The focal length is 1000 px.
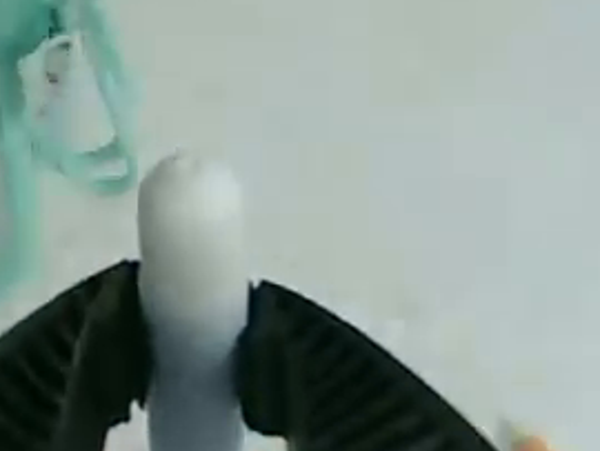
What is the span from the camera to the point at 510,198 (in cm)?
42.4

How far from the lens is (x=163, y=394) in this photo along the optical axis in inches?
5.33

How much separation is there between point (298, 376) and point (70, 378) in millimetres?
25

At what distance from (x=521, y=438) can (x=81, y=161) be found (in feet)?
0.65

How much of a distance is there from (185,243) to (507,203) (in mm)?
317

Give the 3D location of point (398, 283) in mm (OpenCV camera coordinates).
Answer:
(39, 22, 397)

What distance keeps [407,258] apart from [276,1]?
0.395ft

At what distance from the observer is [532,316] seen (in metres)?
0.41

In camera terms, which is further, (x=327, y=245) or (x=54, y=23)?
(x=327, y=245)

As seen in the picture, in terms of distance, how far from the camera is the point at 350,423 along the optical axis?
0.346 feet

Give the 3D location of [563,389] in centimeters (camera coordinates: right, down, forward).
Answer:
(10.3, 6.4, 40.6)

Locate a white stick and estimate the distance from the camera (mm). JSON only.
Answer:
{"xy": [190, 227], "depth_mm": 122}

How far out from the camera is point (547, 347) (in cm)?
41.0

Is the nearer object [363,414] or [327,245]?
[363,414]

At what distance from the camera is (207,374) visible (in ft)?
0.44

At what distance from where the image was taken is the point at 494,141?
42.9cm

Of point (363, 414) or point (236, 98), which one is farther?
point (236, 98)

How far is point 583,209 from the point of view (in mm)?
433
